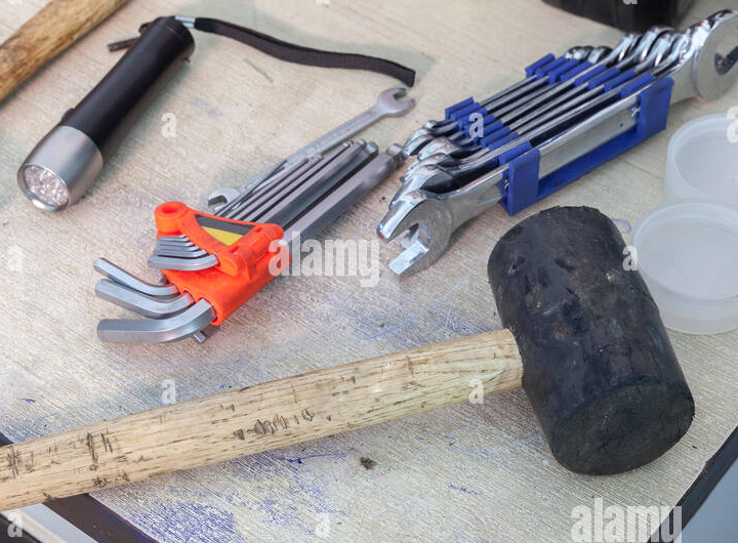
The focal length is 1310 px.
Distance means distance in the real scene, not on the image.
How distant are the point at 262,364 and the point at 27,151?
26 cm

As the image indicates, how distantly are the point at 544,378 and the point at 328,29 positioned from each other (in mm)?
392

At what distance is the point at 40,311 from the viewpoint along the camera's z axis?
0.83 metres

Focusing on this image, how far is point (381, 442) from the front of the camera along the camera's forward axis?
2.55 ft

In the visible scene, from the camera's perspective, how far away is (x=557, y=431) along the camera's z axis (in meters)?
0.73

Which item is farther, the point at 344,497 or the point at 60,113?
the point at 60,113

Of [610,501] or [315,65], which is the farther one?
[315,65]

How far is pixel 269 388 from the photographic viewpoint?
0.74m

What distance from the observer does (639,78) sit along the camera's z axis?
0.91 meters

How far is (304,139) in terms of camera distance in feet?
3.08

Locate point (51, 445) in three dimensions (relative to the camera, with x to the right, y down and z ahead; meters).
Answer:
(-0.18, 0.10, 0.73)

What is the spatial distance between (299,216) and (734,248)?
0.29 meters

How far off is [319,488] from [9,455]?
18 centimetres

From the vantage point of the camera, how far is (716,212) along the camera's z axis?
0.87 meters

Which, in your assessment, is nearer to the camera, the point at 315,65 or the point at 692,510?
the point at 692,510

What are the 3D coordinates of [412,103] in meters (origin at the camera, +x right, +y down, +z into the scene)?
(0.03, -0.12, 0.95)

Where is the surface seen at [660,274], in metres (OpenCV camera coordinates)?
(0.19, 0.00, 0.86)

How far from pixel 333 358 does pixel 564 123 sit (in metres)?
0.23

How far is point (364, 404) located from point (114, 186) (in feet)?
0.91

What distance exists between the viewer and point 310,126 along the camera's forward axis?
949mm

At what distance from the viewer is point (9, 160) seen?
92cm
